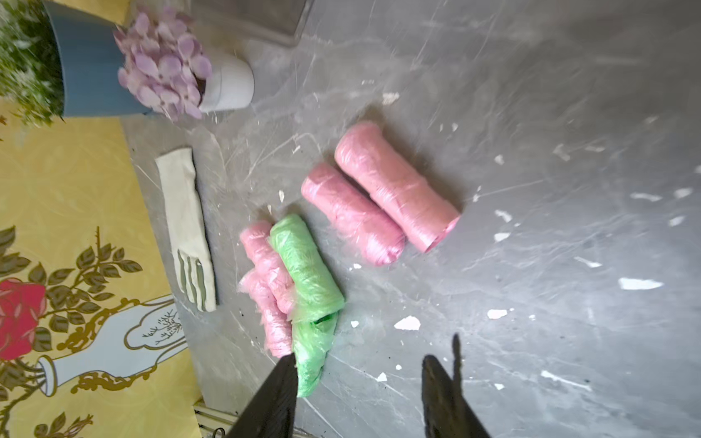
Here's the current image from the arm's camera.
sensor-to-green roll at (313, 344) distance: 0.28 m
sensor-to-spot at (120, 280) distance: 0.60 m
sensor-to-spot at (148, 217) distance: 0.64 m
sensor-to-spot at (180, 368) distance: 0.66 m
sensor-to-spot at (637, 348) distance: 0.16 m
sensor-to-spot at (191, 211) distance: 0.45 m
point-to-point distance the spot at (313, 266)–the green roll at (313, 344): 0.07 m
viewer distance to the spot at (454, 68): 0.19 m
